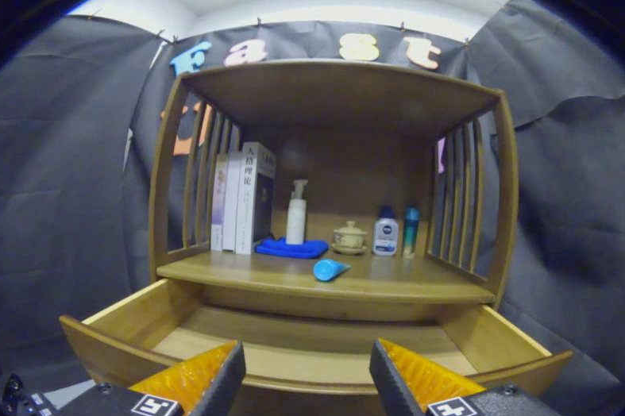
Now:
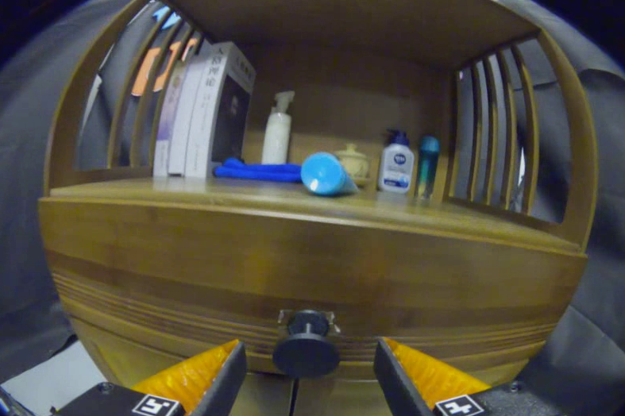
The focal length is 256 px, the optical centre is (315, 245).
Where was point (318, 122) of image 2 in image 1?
[327, 201]
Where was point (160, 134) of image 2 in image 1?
[214, 219]
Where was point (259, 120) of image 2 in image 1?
[282, 202]
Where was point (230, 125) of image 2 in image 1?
[262, 209]
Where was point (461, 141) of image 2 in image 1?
[436, 208]
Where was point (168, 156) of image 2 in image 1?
[222, 237]
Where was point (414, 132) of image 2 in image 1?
[400, 202]
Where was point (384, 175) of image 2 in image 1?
[376, 243]
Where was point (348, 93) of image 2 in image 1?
[347, 175]
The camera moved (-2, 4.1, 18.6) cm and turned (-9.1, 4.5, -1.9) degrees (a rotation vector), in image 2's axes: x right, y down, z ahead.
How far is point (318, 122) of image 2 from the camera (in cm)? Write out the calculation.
Match in image 1: (327, 201)
Lens distortion: too large to triangulate
Depth ~ 43.7 cm
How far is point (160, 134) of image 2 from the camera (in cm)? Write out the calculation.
Match in image 1: (214, 219)
Lens distortion: too large to triangulate
Depth ~ 30.0 cm
